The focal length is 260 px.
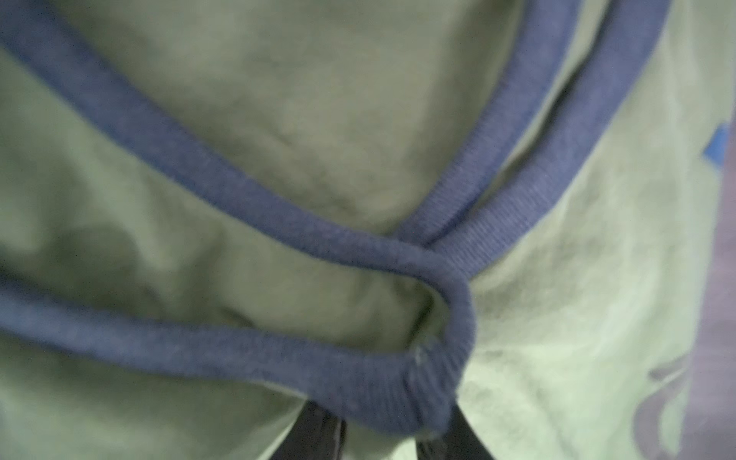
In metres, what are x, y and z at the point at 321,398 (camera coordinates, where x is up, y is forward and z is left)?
(-0.044, 0.070, 0.014)

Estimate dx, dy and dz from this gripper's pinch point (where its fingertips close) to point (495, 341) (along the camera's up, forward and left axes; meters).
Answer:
(0.009, 0.003, -0.047)

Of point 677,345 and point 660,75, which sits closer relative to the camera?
point 660,75

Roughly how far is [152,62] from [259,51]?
27 mm

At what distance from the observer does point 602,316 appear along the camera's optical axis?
0.091 m

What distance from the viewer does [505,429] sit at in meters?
0.110

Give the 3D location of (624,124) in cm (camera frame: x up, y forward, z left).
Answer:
(2.9, 8.0, -7.9)

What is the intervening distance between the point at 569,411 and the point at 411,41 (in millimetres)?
149

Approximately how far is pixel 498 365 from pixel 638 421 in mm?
90

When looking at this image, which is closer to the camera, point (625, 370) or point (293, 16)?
point (293, 16)

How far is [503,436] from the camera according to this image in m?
0.111

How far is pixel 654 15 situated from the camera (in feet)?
0.237

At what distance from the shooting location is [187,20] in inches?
2.56

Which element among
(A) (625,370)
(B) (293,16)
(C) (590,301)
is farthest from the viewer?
(A) (625,370)

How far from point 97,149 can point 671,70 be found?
16.6 centimetres

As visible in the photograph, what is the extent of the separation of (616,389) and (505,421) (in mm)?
53

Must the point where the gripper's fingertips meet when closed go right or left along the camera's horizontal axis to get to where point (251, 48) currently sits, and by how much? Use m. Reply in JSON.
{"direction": "left", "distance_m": 0.031}

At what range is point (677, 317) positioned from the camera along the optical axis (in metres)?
0.103

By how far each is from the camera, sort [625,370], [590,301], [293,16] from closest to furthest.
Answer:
[293,16]
[590,301]
[625,370]

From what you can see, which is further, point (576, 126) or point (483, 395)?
point (483, 395)

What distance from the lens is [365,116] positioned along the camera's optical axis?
0.077m

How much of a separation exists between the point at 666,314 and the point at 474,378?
7.9cm

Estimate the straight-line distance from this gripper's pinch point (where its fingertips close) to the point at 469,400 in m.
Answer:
0.046

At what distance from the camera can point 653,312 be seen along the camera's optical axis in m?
0.100

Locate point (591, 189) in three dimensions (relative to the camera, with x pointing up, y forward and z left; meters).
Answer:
(0.010, 0.082, -0.070)

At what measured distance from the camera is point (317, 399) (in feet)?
0.232

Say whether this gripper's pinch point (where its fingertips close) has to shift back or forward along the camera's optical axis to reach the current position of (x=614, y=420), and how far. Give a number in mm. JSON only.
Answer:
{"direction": "forward", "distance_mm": 26}
